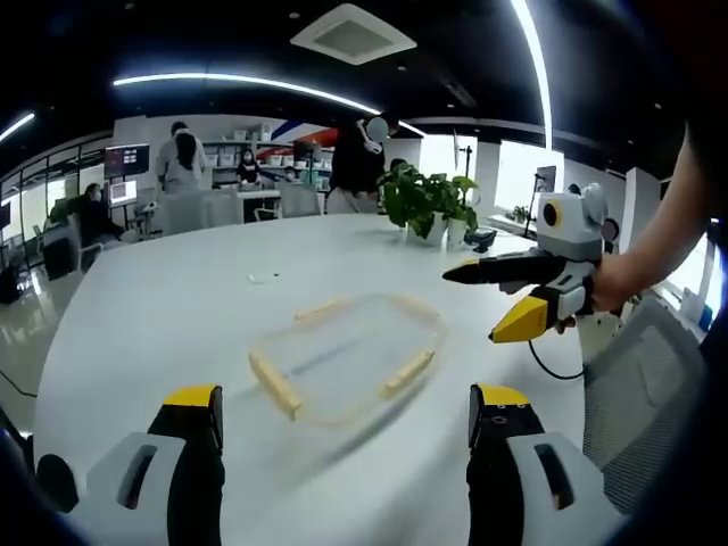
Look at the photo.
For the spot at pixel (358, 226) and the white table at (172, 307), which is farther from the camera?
The spot at pixel (358, 226) is the more distant one.
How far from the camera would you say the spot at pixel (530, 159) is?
Maybe 3.95 meters.
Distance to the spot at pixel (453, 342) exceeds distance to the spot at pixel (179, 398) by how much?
The spot at pixel (453, 342) is farther by 0.24 meters.
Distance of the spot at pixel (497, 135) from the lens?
It's about 4.37 meters away.
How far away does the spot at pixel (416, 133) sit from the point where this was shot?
Estimated at 5.54 meters.
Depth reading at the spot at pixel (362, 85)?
It's roughly 3.55 meters from the lens.
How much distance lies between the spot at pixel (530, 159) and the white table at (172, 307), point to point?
That's roughly 6.28 meters.
